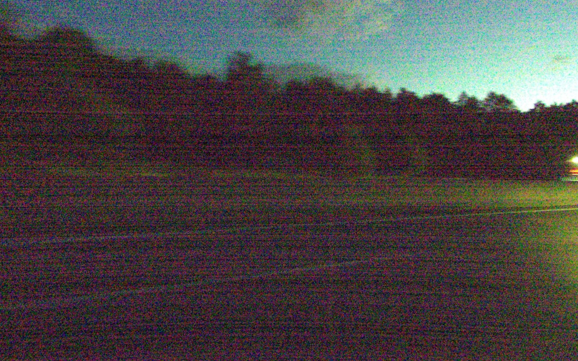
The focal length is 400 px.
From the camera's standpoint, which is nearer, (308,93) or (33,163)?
(33,163)

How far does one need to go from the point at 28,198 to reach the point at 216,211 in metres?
4.25

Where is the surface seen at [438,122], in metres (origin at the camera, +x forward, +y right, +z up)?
(80.57, 29.72, 11.20)

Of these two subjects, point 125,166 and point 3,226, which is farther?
point 125,166

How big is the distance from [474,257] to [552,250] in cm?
200

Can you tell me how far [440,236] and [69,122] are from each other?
2688cm

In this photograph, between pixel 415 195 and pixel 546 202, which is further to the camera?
pixel 546 202

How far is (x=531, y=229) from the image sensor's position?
35.4 ft

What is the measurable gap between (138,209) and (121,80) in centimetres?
5114

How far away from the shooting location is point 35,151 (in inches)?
1055

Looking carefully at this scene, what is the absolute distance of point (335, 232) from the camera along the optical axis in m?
9.21

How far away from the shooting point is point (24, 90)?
2646 cm

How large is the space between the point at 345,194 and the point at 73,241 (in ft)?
26.7

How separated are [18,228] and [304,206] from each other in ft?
23.8

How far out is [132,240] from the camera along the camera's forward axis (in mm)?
7682

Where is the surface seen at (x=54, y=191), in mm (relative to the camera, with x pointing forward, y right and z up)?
(8434, -5092, -235)

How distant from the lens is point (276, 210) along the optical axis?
11422 mm

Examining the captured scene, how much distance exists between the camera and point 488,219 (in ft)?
41.7

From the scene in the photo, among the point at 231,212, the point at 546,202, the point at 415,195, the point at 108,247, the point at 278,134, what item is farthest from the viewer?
the point at 278,134

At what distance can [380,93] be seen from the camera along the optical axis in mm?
78907

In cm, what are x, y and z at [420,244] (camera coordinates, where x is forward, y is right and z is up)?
(817, 263, -124)

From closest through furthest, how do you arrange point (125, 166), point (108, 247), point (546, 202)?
point (108, 247)
point (546, 202)
point (125, 166)

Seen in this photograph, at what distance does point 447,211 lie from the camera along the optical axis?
49.5 ft
